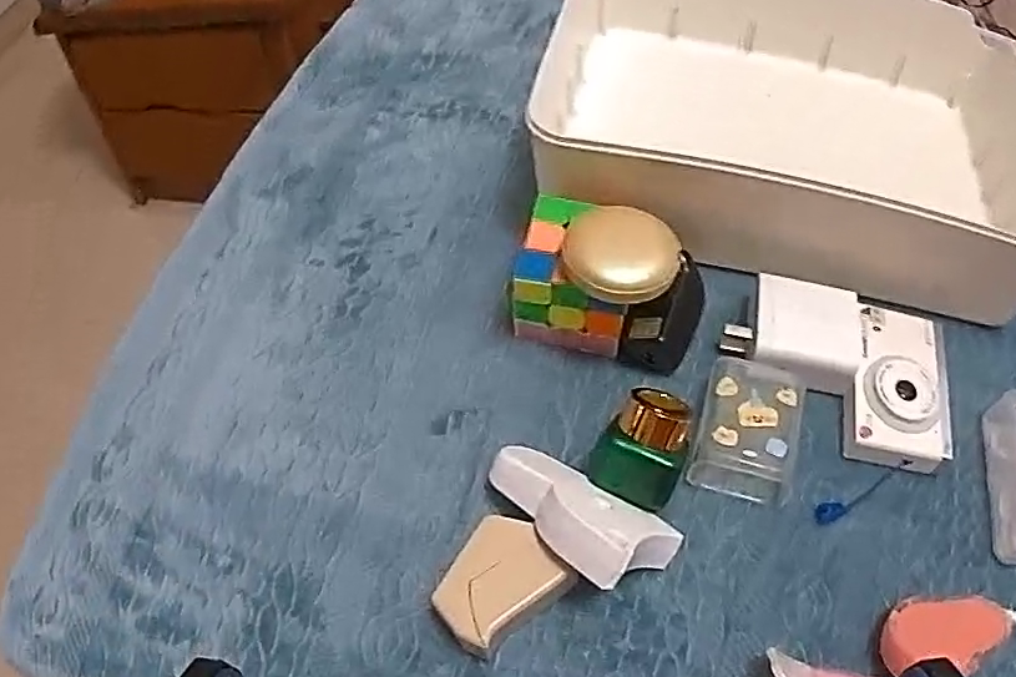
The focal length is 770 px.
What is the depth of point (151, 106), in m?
1.056
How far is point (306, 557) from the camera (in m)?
0.339
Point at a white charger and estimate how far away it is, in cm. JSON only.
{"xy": [812, 338], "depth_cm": 36.8}
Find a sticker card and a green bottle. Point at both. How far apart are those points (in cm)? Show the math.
Sticker card: at (743, 432), depth ~ 34.5 cm
Green bottle: at (643, 450), depth ~ 33.1 cm
Gap across the image ~ 4.8 cm
Depth gap = 34.5 - 33.1 = 1.4 cm
Total distance = sqrt(gap across the image**2 + depth gap**2) = sqrt(4.8**2 + 1.4**2) = 5.0 cm
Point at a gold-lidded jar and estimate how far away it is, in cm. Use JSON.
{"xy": [625, 257], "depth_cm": 33.5}
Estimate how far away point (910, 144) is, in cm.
48.1
